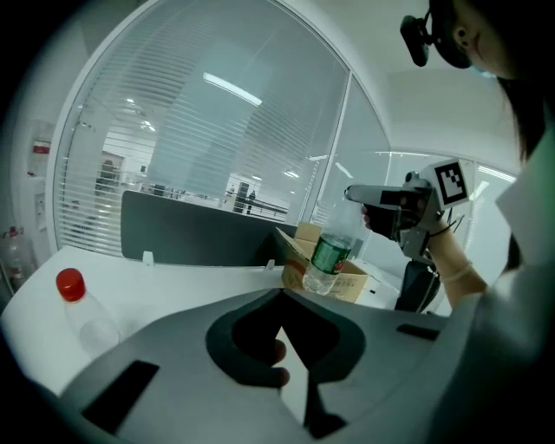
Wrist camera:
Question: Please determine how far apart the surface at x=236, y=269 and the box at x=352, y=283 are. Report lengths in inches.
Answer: 18.6 in

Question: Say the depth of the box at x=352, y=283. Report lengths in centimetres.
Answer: 35.2 cm

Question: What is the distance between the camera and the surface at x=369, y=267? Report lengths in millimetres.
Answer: 1307 mm

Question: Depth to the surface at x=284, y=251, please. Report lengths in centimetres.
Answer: 71.0 cm

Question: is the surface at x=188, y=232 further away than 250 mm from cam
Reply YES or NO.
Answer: YES

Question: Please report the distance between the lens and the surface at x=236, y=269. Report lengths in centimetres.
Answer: 56.3 cm

